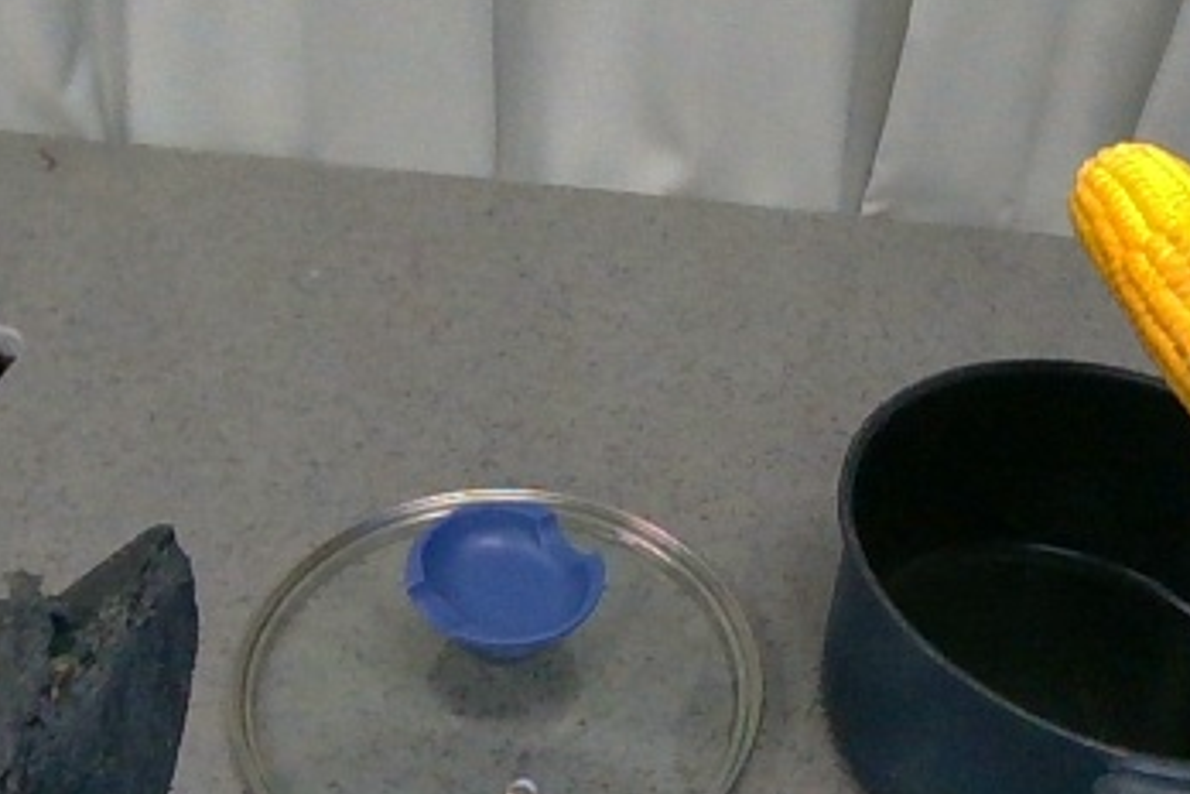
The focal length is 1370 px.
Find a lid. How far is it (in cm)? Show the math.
Pixel: (466, 768)
Opposite edges: (234, 701), (760, 701)
Apparent span = 760 - 234 = 526 px
True span ~ 16.8 cm
Depth = focal length * true span / apparent span = 1370 * 16.8 / 526 = 43.8 cm
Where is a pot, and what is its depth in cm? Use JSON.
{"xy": [1082, 675], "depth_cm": 45.8}
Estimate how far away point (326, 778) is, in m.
0.411
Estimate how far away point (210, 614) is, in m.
0.467
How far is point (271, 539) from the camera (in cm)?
50.1
